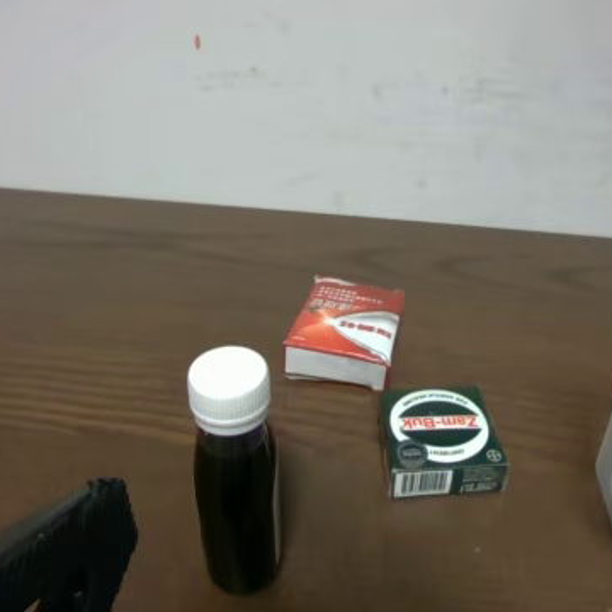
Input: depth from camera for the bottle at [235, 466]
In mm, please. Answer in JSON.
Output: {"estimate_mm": 208}
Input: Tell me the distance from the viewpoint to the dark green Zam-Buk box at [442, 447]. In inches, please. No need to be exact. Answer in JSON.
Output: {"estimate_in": 12}
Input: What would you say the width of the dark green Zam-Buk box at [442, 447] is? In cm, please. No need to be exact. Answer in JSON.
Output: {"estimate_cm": 6}
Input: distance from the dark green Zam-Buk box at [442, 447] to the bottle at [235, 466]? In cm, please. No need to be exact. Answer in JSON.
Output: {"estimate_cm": 12}
